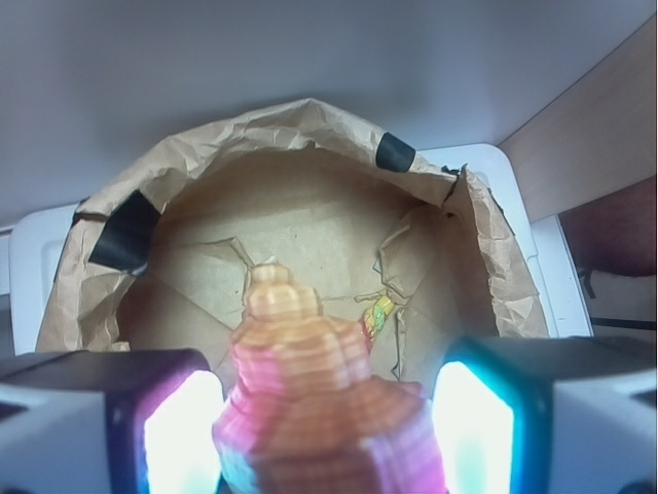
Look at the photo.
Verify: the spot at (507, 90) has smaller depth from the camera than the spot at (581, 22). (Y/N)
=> N.
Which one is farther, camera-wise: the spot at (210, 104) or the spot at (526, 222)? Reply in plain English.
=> When the spot at (210, 104) and the spot at (526, 222) are compared by camera distance, the farther is the spot at (526, 222).
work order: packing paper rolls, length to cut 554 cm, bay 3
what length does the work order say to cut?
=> it says to cut 554 cm.
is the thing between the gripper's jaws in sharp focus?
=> no, it's blurry
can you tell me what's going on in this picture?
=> a gripper is holding a blurry, tiered orange-tan object over a white bin lined with brown paper, with a small colorful item lying inside the bin.
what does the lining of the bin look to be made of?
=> crumpled brown paper
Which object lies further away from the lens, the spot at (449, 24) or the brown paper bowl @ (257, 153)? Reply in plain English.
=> Of the two, the spot at (449, 24) and the brown paper bowl @ (257, 153), the farther is the brown paper bowl @ (257, 153).
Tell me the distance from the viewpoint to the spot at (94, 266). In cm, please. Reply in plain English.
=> The spot at (94, 266) has a depth from the camera of 14.9 cm.
